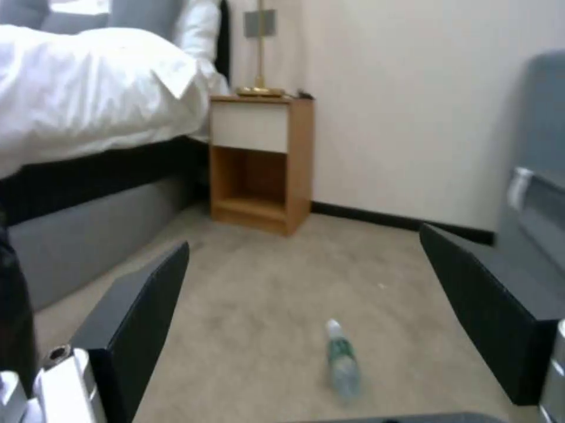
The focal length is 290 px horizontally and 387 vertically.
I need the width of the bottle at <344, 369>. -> Probably around 0.052 metres.
